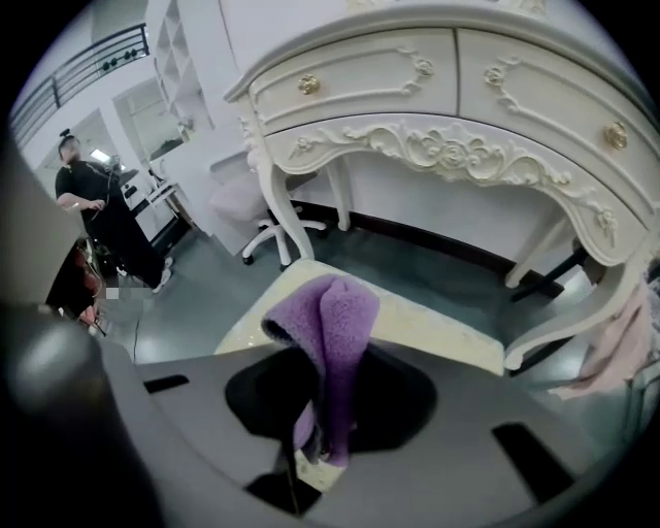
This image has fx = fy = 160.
How far away does pixel <330, 208> sit from the point where this was shot? Round it. 0.96m or so.
What depth would a depth sensor at the camera report for pixel <255, 135>? Round it. It's about 0.31m away.
Pixel <228, 169> — depth? Round it. It's about 0.73m away.
Tell me the distance from the viewpoint to pixel <343, 161>. Round it. Approximately 0.66m.
Tell me: pixel <410, 287> or pixel <352, 197>, which is nearer the camera? The nearer one is pixel <410, 287>.
Camera distance of pixel <381, 322>? Round it. 0.17m, roughly.
Distance of pixel <255, 135> relative to pixel <343, 161>? Round it. Best guess: 0.46m.
